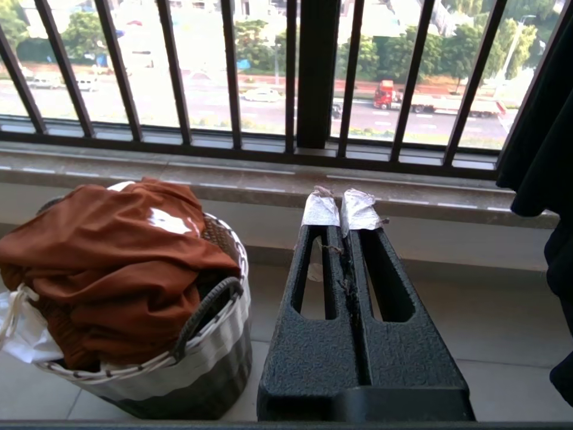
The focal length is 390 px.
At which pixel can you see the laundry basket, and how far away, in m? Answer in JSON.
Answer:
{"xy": [202, 358], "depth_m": 0.598}

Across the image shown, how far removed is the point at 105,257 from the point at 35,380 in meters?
0.533

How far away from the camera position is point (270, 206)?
96.8 cm

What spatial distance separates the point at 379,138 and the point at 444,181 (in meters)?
0.190

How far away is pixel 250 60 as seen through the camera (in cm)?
86.5

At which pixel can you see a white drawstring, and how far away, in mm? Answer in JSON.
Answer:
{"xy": [11, 310], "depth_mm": 569}

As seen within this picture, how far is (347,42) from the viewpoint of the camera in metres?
0.805

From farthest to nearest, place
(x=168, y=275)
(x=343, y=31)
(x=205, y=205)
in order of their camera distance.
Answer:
(x=205, y=205) → (x=343, y=31) → (x=168, y=275)

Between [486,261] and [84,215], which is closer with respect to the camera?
[84,215]

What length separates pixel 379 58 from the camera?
815 millimetres

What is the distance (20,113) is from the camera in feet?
3.455

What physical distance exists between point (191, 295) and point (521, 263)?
86.4 centimetres

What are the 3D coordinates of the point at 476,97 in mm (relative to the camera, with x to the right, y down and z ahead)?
(419, -260, 835)

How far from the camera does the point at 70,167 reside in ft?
3.280

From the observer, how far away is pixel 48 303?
581 millimetres

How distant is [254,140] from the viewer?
992 mm

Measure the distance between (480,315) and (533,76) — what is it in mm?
587

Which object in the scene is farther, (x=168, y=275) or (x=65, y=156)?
(x=65, y=156)

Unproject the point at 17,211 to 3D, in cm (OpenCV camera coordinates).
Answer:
(-73.6, -1.1, 110.4)
